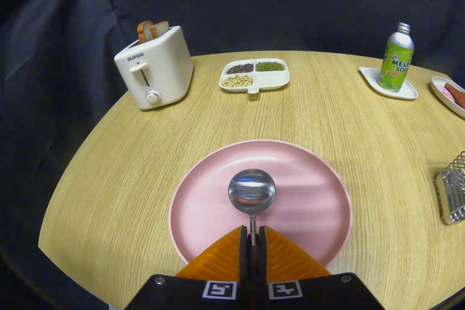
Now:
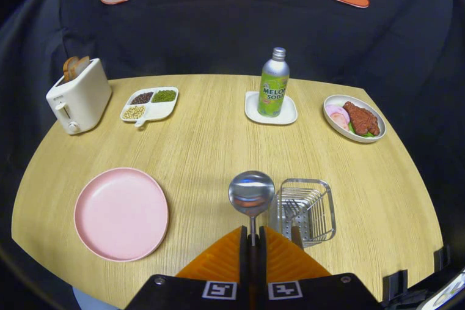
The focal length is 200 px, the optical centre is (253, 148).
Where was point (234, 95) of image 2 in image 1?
[345, 69]
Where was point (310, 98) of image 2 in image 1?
[413, 78]
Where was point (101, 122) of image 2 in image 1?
[189, 94]
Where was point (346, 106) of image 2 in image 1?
[447, 87]
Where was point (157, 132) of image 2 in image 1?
[277, 102]
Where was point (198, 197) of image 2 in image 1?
[364, 173]
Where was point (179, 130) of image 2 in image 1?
[306, 100]
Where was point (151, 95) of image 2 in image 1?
[251, 65]
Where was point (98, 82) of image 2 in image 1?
[182, 49]
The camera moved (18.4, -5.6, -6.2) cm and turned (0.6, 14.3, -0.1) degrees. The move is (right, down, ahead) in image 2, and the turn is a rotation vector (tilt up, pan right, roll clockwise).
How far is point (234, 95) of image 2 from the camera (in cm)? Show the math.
In image 1: (345, 69)
Lens distortion: too large to triangulate
Estimated depth ~ 57.0 cm
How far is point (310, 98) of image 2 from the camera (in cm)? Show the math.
In image 1: (413, 78)
Lens distortion: too large to triangulate
Estimated depth ~ 58.6 cm
